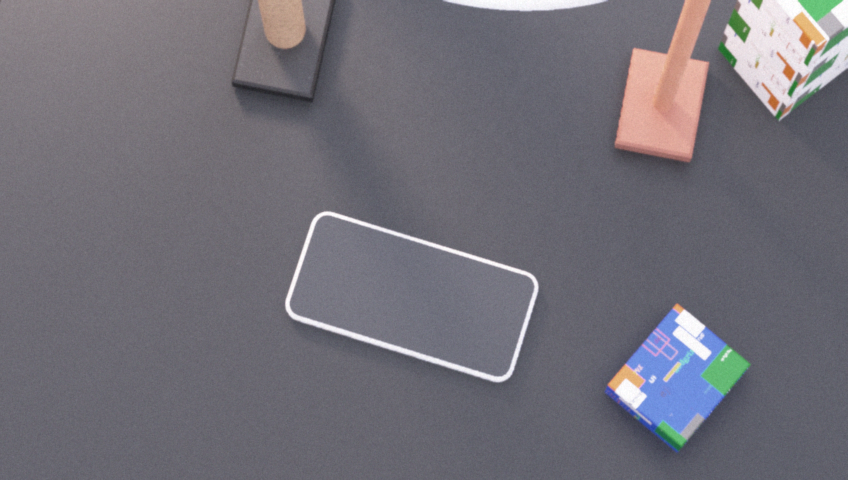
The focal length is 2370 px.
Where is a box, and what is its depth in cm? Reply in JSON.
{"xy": [677, 378], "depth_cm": 153.7}
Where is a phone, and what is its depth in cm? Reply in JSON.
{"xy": [412, 296], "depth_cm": 157.1}
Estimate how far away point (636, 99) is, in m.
1.594
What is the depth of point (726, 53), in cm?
160.7
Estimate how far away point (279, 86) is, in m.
1.596
